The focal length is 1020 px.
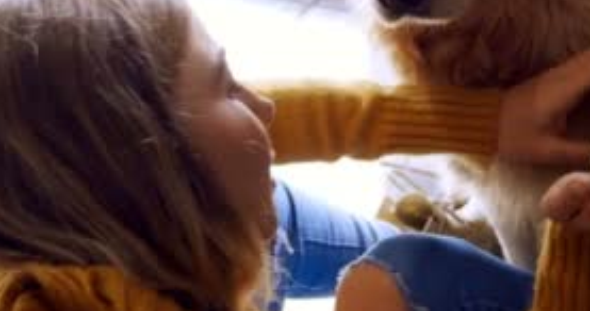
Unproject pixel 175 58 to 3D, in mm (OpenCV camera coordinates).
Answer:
(-97, -79, 834)

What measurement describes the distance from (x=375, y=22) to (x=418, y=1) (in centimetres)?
16

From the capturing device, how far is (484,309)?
115cm

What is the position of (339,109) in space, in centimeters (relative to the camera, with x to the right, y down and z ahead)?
(5, -6, 124)

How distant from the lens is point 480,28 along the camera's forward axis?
1.24 meters

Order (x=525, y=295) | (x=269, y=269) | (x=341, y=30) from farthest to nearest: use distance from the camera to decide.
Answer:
(x=341, y=30) > (x=525, y=295) > (x=269, y=269)

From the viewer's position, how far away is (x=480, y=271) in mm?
1161

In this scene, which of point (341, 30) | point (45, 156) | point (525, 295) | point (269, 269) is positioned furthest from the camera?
point (341, 30)

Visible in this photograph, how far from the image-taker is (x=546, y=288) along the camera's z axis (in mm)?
902

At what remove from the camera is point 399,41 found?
131cm

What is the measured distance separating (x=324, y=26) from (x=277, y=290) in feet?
2.87

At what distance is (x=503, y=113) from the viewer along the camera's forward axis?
1.21 m

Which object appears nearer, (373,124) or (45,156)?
(45,156)

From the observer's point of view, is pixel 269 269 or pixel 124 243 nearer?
pixel 124 243

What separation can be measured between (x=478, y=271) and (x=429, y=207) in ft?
1.59

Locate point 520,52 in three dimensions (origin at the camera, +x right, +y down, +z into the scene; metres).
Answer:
(0.27, -0.13, 1.24)

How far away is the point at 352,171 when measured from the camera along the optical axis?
179cm

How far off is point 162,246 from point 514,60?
23.8 inches

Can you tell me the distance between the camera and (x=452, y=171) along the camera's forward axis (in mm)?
1384

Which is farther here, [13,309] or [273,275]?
[273,275]

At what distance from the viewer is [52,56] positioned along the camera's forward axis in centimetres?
78

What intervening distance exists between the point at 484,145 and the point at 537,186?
0.08 m

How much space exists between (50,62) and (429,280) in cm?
52
